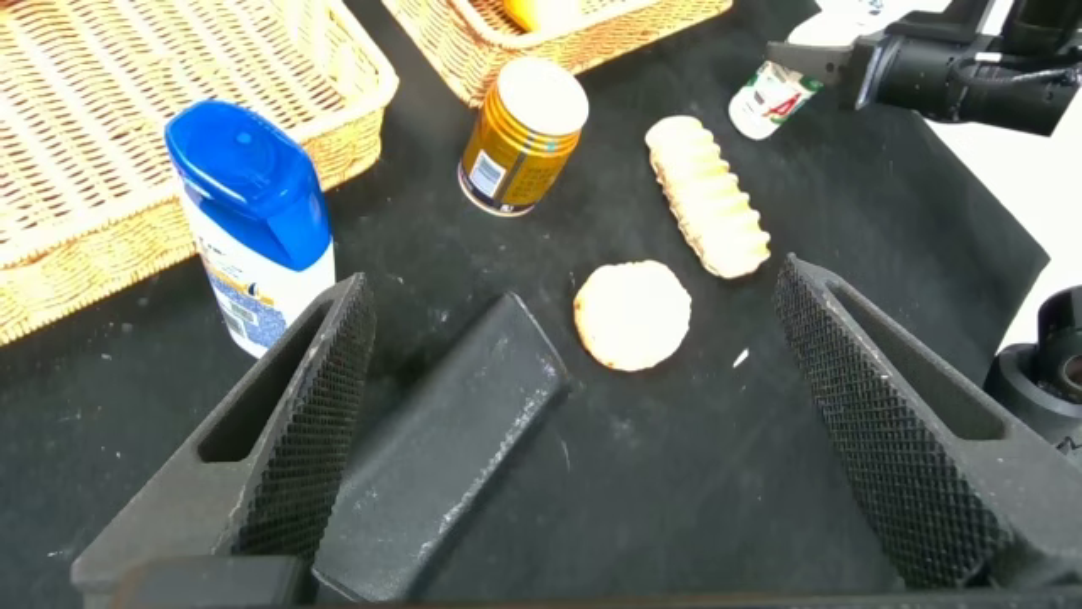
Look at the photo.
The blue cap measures 1.4 inches across.
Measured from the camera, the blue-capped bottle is 6.6 inches away.
